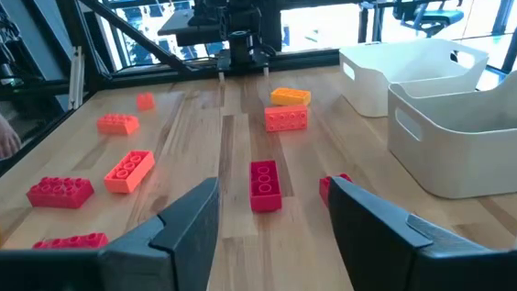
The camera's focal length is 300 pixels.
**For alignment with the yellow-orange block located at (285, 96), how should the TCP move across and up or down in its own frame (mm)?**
Right: 50 mm, then down: 55 mm

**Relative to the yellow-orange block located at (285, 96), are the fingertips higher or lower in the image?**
Lower

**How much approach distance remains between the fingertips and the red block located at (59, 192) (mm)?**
202 mm

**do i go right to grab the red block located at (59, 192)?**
No

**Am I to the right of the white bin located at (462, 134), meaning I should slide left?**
No

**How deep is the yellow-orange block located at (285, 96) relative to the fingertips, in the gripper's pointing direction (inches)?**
15.6 in

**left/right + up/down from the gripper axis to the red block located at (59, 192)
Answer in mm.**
Left: 232 mm, then down: 123 mm

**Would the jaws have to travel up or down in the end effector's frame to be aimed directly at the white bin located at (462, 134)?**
Down

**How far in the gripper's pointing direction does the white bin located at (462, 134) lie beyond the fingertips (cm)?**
14.6 cm

